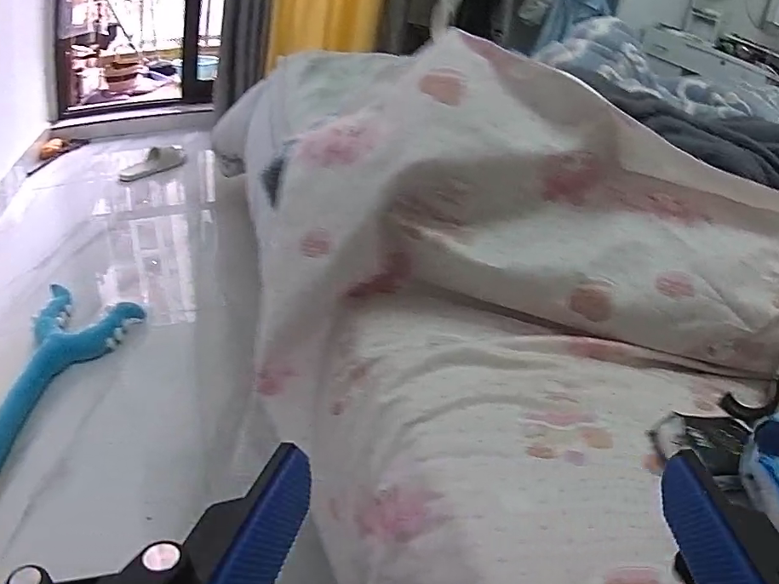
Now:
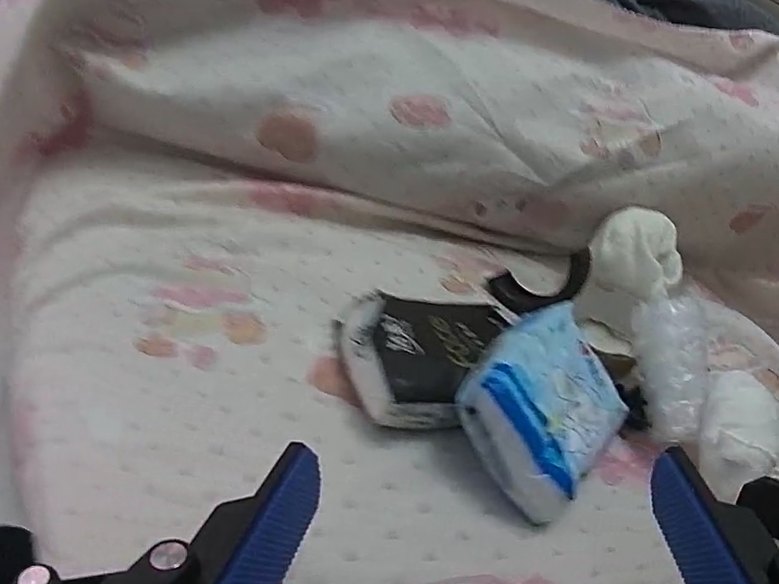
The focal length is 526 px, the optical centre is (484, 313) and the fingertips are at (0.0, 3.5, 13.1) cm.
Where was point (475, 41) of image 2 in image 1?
[698, 227]
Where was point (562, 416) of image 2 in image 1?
out of view
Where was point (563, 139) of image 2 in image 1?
[762, 299]
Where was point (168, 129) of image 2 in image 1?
[492, 292]
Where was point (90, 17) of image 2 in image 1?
[422, 197]
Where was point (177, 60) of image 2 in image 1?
[493, 238]
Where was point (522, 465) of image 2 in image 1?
[777, 504]
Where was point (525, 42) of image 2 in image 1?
[728, 224]
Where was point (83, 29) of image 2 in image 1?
[411, 205]
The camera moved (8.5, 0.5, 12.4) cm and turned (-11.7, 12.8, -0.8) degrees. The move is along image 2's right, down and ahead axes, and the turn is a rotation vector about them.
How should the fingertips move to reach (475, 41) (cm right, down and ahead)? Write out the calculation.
Match in image 1: (698, 227)
Lens distortion: too large to triangulate
Depth by eye ≈ 25.6 cm
Right of the camera ≈ -0.5 cm
Down from the camera ≈ -14.7 cm
From the fingertips = (right, down, depth) - fingertips = (-0.5, -14.7, 25.6) - (0.0, 3.5, 13.1) = (-0.5, -18.2, 12.5) cm
Would the fingertips close on that exact spot? no
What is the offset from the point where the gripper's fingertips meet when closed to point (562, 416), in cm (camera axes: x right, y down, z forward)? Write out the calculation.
Match in image 1: out of view, so can't triangulate
Depth by eye ≈ 16.8 cm
Right of the camera ≈ 2.6 cm
Down from the camera ≈ 3.4 cm
From the fingertips = (right, down, depth) - fingertips = (2.6, 3.4, 16.8) - (0.0, 3.5, 13.1) = (2.6, -0.1, 3.7) cm
Would the fingertips close on that exact spot? no
